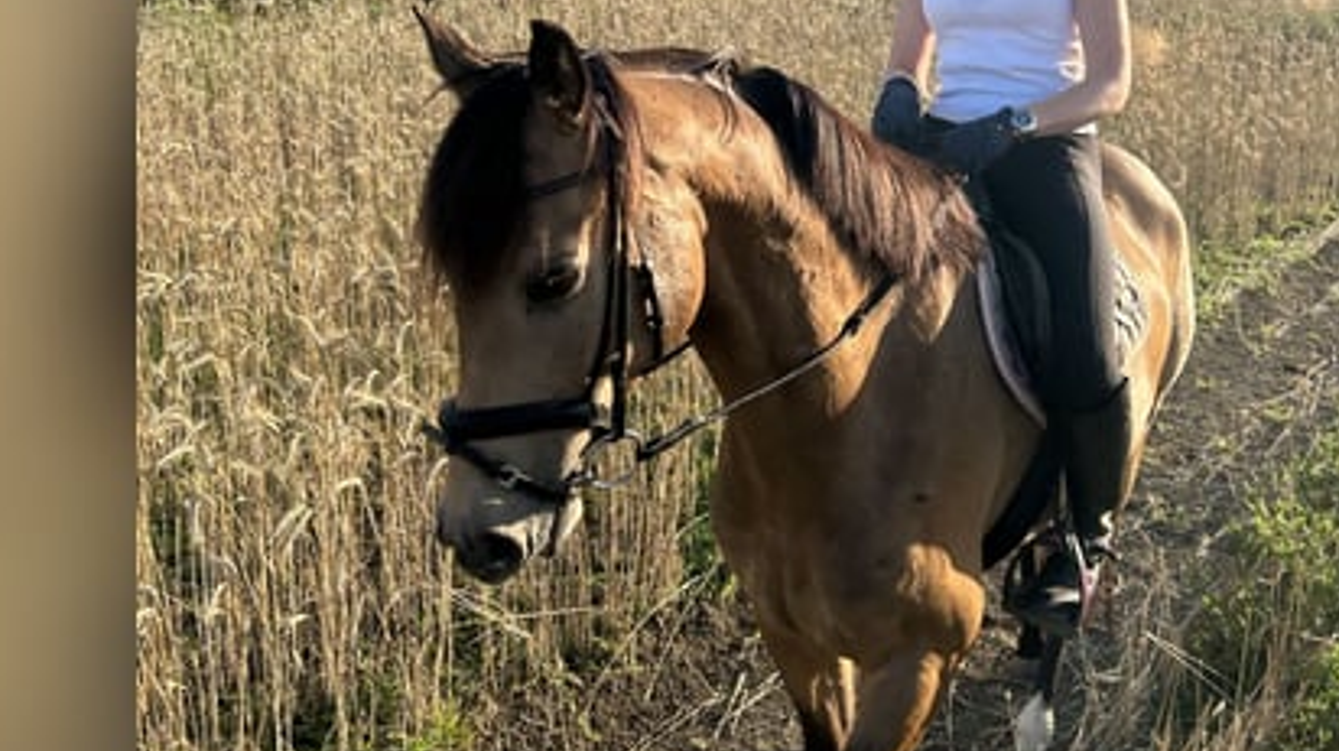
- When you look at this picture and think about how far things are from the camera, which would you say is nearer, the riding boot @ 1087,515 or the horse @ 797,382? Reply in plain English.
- Out of the riding boot @ 1087,515 and the horse @ 797,382, closest to the camera is the horse.
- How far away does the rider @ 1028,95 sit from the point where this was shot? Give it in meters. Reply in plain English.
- The distance between the lens and the rider @ 1028,95 is 2.441 m.
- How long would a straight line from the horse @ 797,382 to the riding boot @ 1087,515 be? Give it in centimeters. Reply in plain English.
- The distance separating the horse @ 797,382 and the riding boot @ 1087,515 is roughly 74.6 cm.
